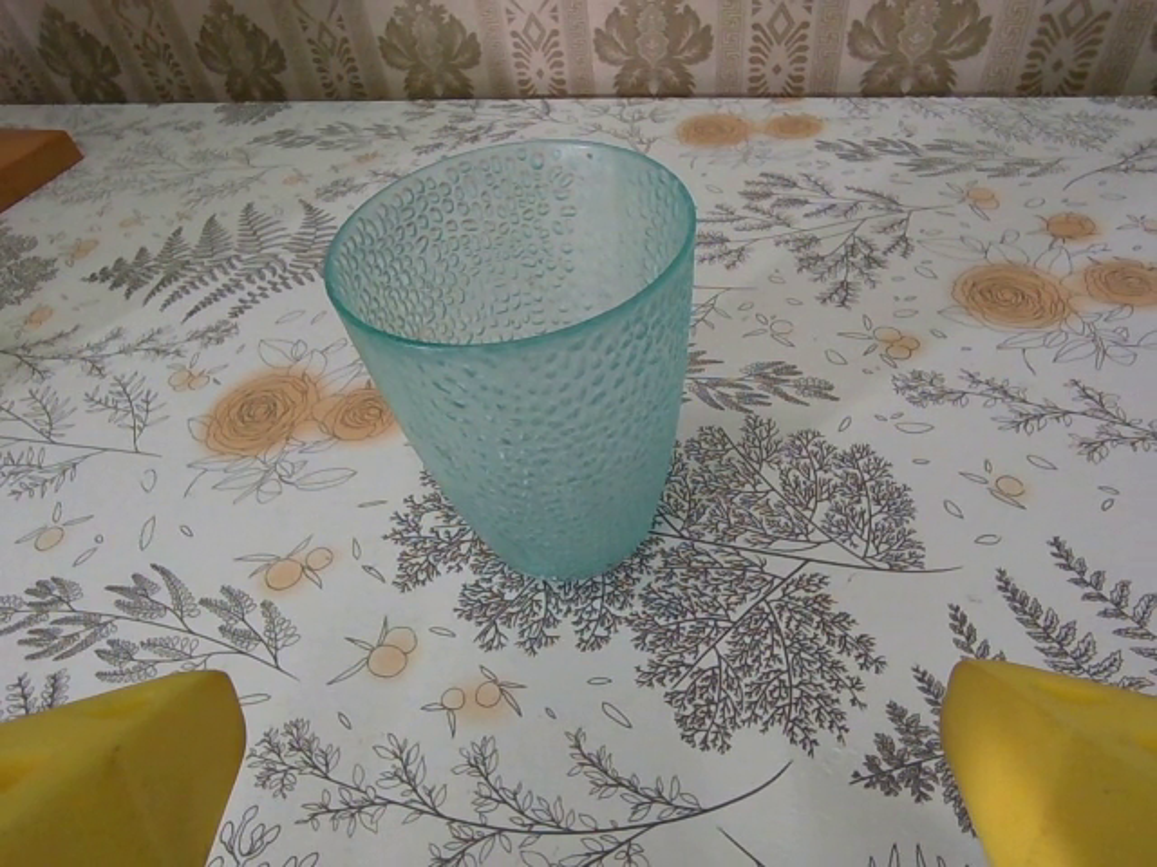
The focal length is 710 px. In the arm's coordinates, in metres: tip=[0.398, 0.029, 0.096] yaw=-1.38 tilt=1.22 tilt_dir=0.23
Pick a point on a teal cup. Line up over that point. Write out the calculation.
Teal cup: at (526, 362)
Going straight down, the gripper lands at: (631, 863)
Error right in the image ≈ -0.009 m
Error up in the image ≈ 0.054 m
Image right, in the arm's axes = (cos(yaw), sin(yaw)) = (cos(-1.38), sin(-1.38)) = (0.190, -0.982)
Image up, in the arm's axes = (-sin(yaw), cos(yaw)) = (0.982, 0.190)
Move = error right × image right + error up × image up = -0.009 × (0.190, -0.982) + 0.054 × (0.982, 0.190) = (0.051, 0.019) m
New position = tip + move = (0.398, 0.029) + (0.051, 0.019) = (0.449, 0.048) m
Distance to move = √(0.051² + 0.019²) = 0.054 m
Lined up before the move (within 0.02 m)? 0.054 ≥ 0.02, so no
